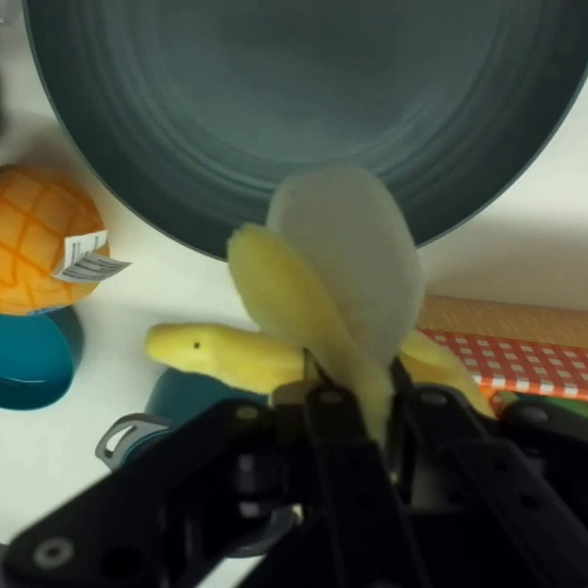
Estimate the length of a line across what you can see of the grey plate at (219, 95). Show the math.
Actual size ≈ 24.0 cm
Edges: (66, 128), (554, 128)
Apparent size = 554 - 66 = 488 px
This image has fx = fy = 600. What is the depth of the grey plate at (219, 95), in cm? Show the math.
Distance = focal length · actual size / apparent size = 600 · 24.0 / 488 = 29.5 cm
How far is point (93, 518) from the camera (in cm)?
9.2
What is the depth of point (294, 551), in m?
0.09
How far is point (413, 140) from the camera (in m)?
0.32
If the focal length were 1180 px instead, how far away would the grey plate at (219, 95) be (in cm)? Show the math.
Distance = focal length · actual size / apparent size = 1180 · 24.0 / 488 = 58.0 cm
